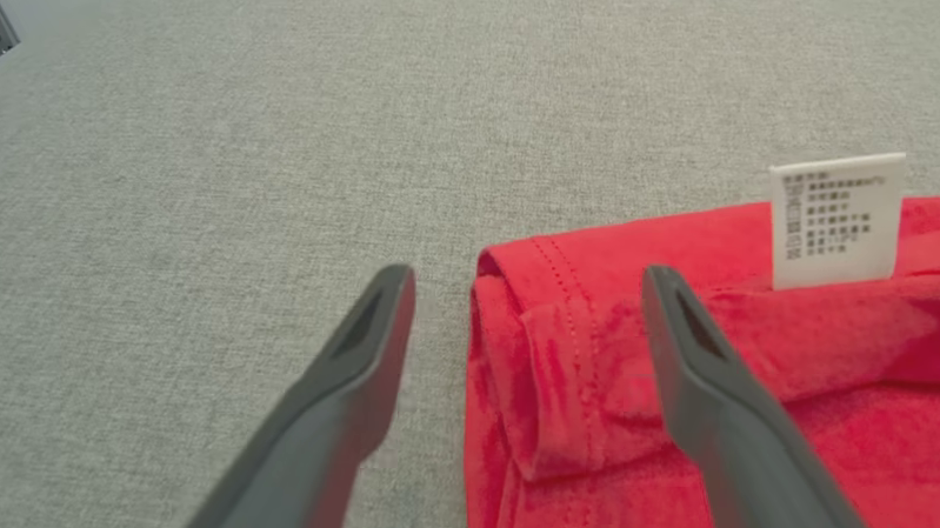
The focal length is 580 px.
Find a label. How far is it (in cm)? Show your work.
Location: (835, 219)
Endpoints: (773, 227), (900, 215)
Size in pixels = √((900 − 773)² + (227 − 215)²) = 128 px
Physical size ≈ 2.7 cm
Depth = focal length × physical size ÷ size in pixels = 580 × 2.7 ÷ 128 = 12.2 cm
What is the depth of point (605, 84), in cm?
26.3
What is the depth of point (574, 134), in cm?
23.6
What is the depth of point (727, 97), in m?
0.257
